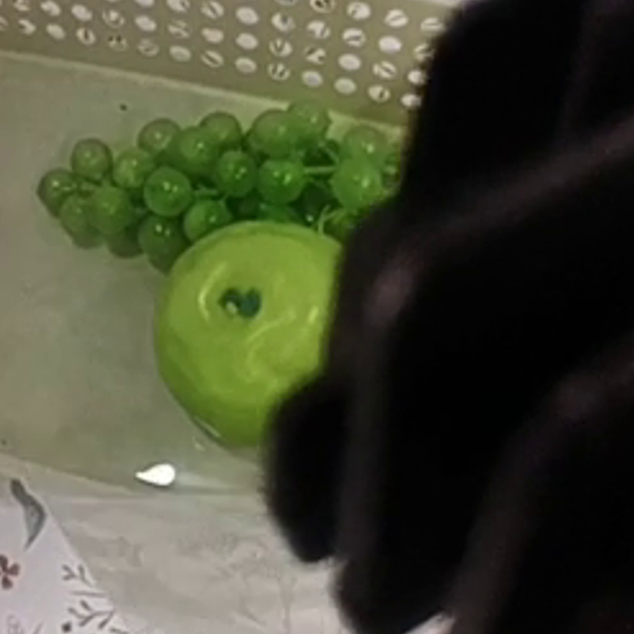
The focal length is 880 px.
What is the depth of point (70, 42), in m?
0.385
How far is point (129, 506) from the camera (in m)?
0.310
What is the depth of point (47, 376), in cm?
33.4
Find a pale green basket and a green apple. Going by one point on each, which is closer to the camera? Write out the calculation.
Pale green basket: pixel (1, 345), depth ≈ 33.9 cm
Green apple: pixel (245, 306), depth ≈ 27.2 cm
Depths: 27.2 < 33.9
Closer: green apple
